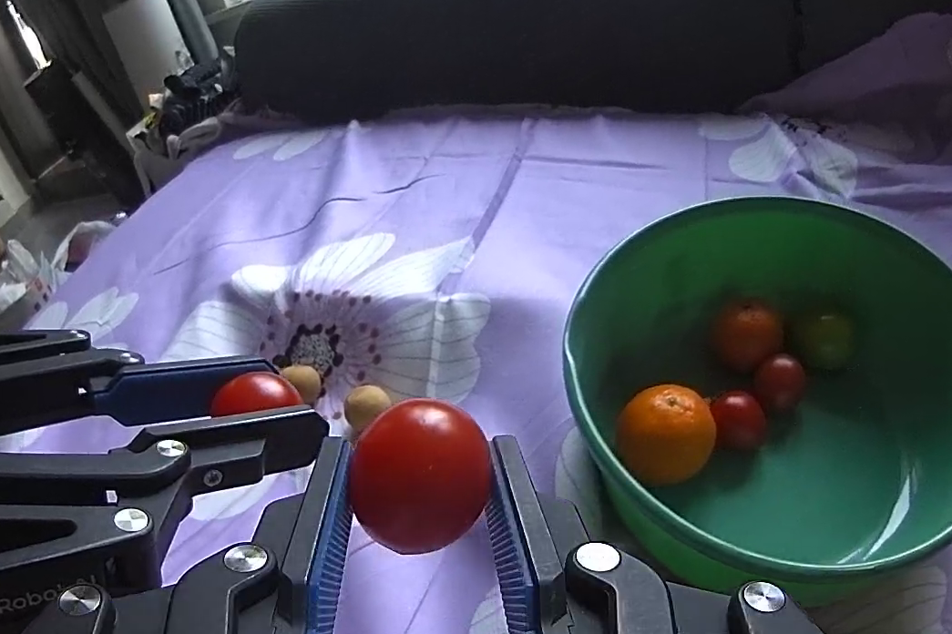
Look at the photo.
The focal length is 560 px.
A rangefinder aimed at the tomato near (x=424, y=462) accidentally measured the fruit near (x=667, y=429) instead. Is the resulting reading for the tomato near (x=424, y=462) too high or too low?
1: too high
2: too low
1
Making a collage where they overlap and the real depth order is kept, which of the tomato near (x=424, y=462) or the fruit near (x=667, y=429) goes behind?
1: the tomato
2: the fruit
2
Suppose someone pokes the green bowl near (x=854, y=441) so it slides right in the picture; does it go away from the centre or toward the centre of the frame?
1: away from the centre
2: toward the centre
1
Suppose a robot labels objects in order along a horizontal pass, and the tomato near (x=424, y=462) gets an earlier label than the fruit near (x=667, y=429). Did it start at the right or left?
1: left
2: right
1
If the tomato near (x=424, y=462) and the fruit near (x=667, y=429) traded places, would the tomato near (x=424, y=462) end up to the left or right of the fruit near (x=667, y=429)?
1: right
2: left
1
